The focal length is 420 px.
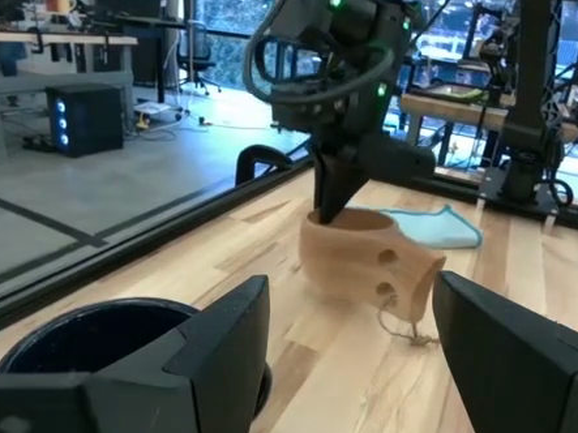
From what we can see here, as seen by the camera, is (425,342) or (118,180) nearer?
(425,342)

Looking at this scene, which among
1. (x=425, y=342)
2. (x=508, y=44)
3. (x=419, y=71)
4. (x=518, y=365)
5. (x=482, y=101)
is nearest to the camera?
(x=518, y=365)

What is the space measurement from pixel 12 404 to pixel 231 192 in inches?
23.23

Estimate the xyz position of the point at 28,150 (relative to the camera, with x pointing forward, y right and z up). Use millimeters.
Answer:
(3122, -1876, 475)

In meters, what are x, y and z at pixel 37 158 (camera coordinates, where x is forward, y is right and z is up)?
(2.979, -1.728, 0.399)

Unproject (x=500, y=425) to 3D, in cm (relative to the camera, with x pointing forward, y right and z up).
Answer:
(7.4, 3.8, -3.8)

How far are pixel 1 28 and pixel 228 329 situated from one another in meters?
3.332

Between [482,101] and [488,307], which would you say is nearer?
[488,307]

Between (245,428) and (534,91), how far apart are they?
646mm

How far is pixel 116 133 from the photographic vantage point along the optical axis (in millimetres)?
3264

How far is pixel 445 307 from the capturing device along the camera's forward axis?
0.315 feet

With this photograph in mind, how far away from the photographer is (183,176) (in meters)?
2.938

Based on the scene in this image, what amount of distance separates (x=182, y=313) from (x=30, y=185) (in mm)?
2757

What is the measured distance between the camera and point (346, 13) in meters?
0.327

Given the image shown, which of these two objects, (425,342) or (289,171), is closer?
(425,342)

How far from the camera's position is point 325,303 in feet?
1.358

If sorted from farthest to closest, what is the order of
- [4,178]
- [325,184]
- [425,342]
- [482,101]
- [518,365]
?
[4,178]
[482,101]
[325,184]
[425,342]
[518,365]

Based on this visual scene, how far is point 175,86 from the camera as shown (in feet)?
14.528

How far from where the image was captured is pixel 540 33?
52.3 cm

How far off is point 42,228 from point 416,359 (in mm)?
2187

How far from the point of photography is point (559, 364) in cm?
5.8

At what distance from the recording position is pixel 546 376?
6.1cm

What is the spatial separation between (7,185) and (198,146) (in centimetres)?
143.8
